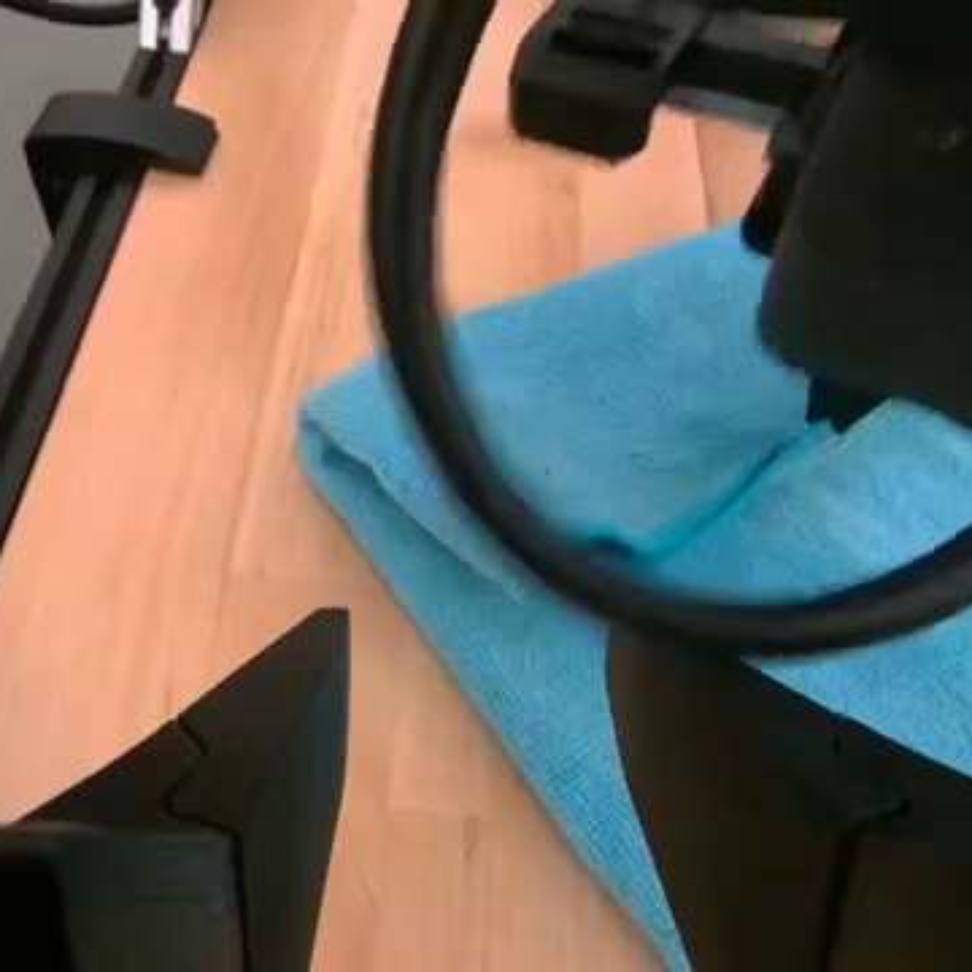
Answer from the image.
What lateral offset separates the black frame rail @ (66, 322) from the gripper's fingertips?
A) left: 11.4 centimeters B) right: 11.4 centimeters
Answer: A) left: 11.4 centimeters
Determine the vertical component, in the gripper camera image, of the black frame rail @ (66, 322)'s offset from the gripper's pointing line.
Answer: up: 1.2 centimeters
